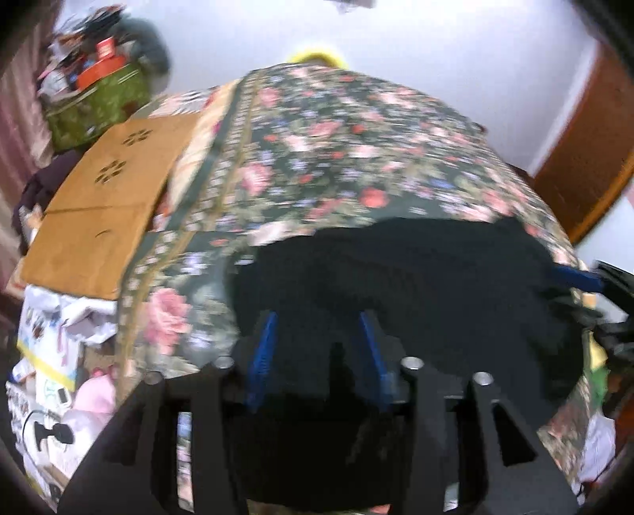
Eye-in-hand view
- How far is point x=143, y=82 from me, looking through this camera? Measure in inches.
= 32.8
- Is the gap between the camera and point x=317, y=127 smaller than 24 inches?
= yes
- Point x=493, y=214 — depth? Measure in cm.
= 23.8
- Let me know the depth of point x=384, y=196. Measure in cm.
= 25.9
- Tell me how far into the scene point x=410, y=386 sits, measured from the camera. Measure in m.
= 0.068
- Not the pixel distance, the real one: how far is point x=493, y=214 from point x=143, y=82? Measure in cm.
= 162.5
